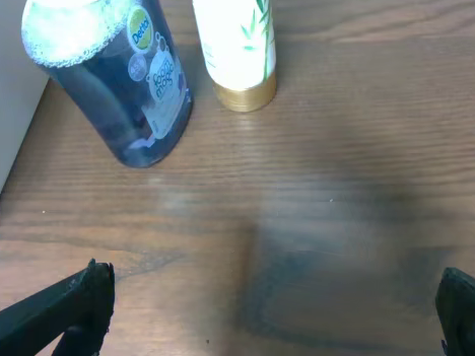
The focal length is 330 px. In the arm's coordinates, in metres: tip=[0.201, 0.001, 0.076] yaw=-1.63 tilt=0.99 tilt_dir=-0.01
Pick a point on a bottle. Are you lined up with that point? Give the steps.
Bottle: pixel (97, 42)
Spot straight below the gripper: (285, 329)
Gap right in the image ≈ -0.082 m
Gap up in the image ≈ 0.109 m
Image right, in the arm's axes = (cos(yaw), sin(yaw)) = (cos(-1.63), sin(-1.63)) = (-0.059, -0.998)
Image up, in the arm's axes = (-sin(yaw), cos(yaw)) = (0.998, -0.059)
Move = gap right × image right + gap up × image up = -0.082 × (-0.059, -0.998) + 0.109 × (0.998, -0.059) = (0.114, 0.075) m
Target = tip + move = (0.201, 0.001) + (0.114, 0.075) = (0.315, 0.076) m
Length of the move = √(0.114² + 0.075²) = 0.136 m
Lined up (within 0.02 m)? 0.136 ≥ 0.02, so no
